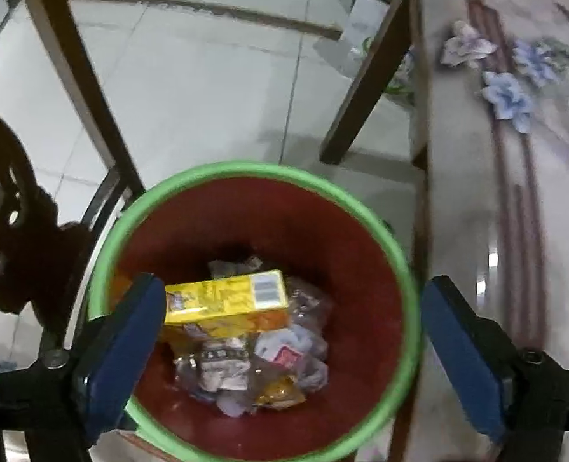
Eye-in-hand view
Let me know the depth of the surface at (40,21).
It's roughly 24.0 cm from the lens.

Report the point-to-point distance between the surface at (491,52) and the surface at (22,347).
roughly 102.5 cm

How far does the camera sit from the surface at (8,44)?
Depth: 98.3 cm.

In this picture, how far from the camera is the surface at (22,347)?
Maybe 74.7 cm.

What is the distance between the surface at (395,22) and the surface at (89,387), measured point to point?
About 64.8 cm.

